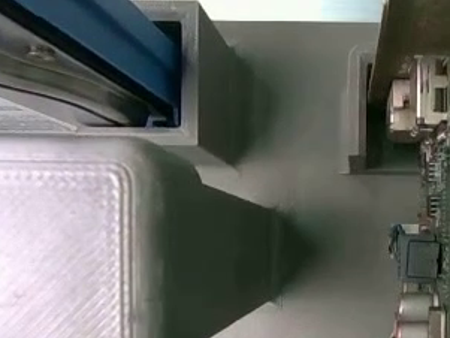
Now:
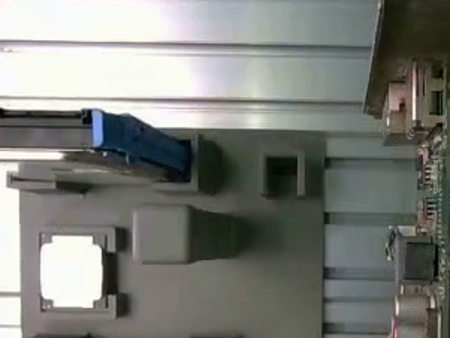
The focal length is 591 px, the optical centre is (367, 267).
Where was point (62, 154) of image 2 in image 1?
out of view
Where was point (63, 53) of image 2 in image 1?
out of view
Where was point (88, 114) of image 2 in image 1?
out of view
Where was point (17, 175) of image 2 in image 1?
out of view
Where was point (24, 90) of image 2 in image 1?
out of view
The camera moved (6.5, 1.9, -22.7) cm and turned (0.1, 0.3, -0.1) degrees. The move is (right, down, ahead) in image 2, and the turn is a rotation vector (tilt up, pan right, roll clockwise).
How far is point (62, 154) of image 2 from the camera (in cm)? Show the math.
Match in image 1: out of view, so can't triangulate
Estimated depth ≈ 27.6 cm
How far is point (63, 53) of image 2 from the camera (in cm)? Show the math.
Match in image 1: out of view, so can't triangulate
Estimated depth ≈ 42.3 cm
